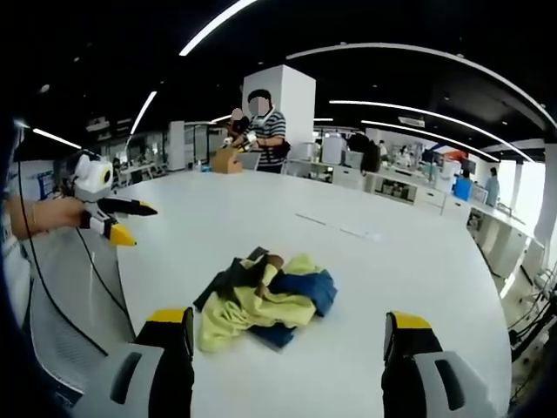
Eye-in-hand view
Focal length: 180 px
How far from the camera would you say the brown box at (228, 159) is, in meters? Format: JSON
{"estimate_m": 1.36}
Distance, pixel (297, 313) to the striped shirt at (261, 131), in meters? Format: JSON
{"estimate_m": 1.69}
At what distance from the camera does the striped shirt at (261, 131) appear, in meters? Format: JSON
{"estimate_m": 1.57}
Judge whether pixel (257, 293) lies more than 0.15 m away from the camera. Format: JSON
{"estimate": true}
